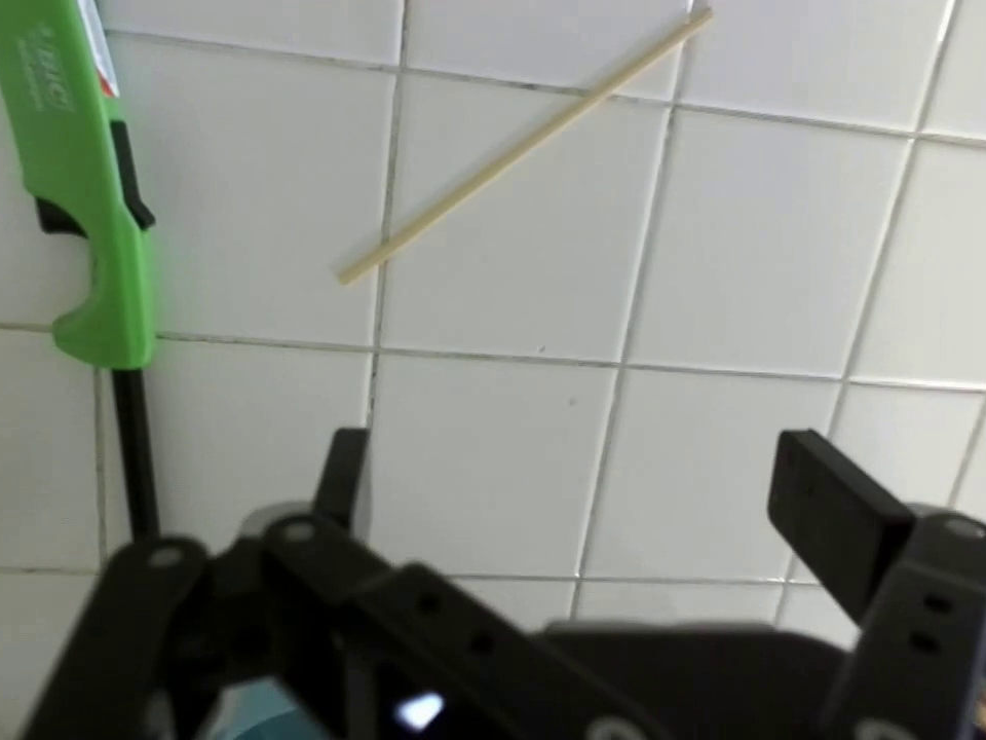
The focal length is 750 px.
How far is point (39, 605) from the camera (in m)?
0.334
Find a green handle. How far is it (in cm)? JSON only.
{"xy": [44, 37], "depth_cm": 23.6}
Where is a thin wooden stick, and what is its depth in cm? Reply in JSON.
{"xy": [386, 253], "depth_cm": 30.5}
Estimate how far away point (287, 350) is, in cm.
31.3
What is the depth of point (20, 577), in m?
0.328
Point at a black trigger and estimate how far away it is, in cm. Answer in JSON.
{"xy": [58, 222], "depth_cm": 26.8}
